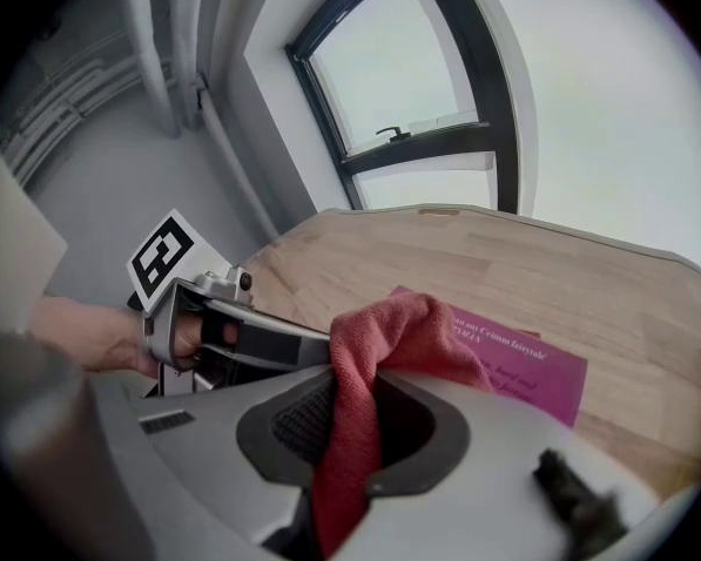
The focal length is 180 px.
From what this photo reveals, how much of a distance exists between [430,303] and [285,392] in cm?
9.8

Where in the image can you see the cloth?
[391,336]

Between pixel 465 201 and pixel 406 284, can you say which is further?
pixel 465 201

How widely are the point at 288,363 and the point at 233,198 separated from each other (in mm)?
1801

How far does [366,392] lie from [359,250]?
0.349 metres

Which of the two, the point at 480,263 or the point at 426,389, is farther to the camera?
the point at 480,263

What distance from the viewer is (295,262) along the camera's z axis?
515 millimetres

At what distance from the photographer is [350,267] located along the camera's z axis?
36.9 cm

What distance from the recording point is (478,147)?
0.457 metres

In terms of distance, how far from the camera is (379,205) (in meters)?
1.123

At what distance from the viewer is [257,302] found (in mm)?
419

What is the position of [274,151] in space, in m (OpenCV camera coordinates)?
(-0.498, -0.827, 0.946)

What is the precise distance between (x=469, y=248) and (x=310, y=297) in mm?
303

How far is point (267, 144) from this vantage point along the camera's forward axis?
37.32 inches

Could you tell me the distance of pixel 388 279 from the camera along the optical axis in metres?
0.290

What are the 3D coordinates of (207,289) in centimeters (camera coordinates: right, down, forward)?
(-9.3, 0.6, 9.8)

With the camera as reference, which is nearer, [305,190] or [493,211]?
[493,211]

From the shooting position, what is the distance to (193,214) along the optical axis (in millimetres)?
1320
